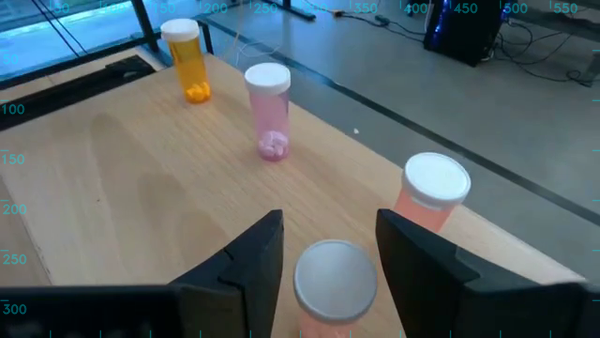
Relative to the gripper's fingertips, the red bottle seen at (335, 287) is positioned 0.00 meters to the left, 0.01 meters down and 0.02 meters back.
